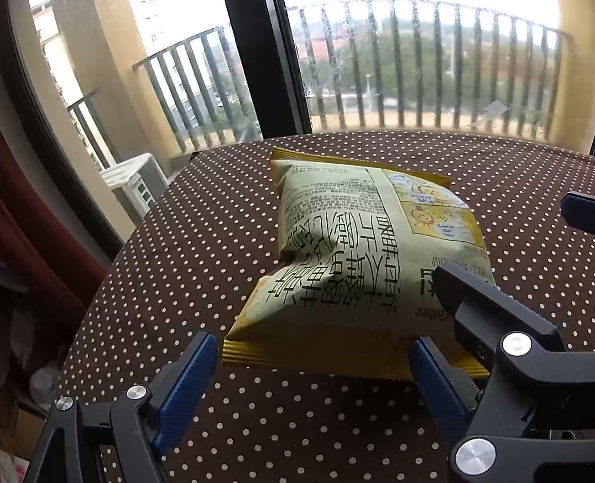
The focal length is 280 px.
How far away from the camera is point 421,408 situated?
14.3 centimetres

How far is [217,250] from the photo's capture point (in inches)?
11.09

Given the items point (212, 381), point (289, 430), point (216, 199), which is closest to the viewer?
point (289, 430)

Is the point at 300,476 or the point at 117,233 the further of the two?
the point at 117,233

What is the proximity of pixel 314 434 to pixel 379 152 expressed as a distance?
0.33 metres

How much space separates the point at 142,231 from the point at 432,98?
571 millimetres

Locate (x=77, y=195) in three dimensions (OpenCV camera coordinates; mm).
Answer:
(-846, -189, 837)

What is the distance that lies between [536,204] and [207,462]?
403mm

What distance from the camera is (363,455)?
131 millimetres

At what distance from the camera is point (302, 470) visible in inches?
5.20

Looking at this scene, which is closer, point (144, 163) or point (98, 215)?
point (98, 215)

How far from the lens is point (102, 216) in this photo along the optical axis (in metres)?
0.96

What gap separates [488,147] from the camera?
1.112 feet

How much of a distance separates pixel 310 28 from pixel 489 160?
0.39 metres

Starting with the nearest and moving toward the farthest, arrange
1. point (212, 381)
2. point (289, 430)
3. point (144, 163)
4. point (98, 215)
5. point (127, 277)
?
point (289, 430) < point (212, 381) < point (127, 277) < point (98, 215) < point (144, 163)

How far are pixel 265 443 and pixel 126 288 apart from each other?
0.23 meters

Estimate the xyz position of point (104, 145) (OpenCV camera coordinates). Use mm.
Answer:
(-1588, -808, 1830)

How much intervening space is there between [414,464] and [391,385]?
2.24 inches

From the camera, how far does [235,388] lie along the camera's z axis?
17.8cm

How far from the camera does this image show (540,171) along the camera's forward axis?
0.28 m

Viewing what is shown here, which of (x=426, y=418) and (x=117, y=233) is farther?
(x=117, y=233)

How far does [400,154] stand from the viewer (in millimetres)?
345

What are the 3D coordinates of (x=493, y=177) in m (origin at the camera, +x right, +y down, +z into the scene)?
(0.240, -0.084, 0.285)
